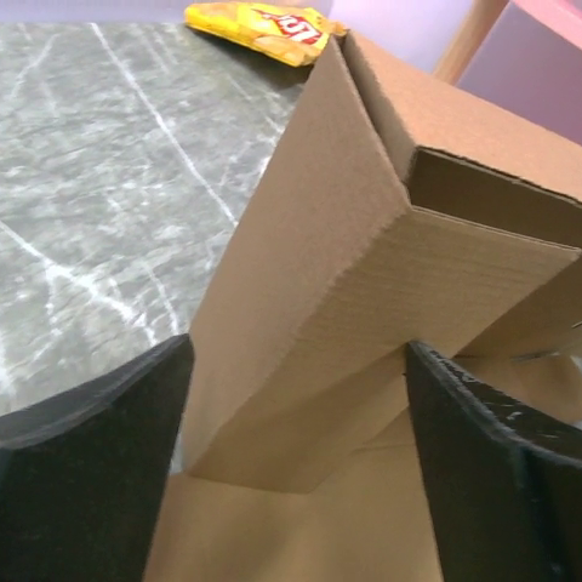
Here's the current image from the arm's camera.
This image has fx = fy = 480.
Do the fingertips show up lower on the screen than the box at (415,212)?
yes
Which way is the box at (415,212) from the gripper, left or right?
right
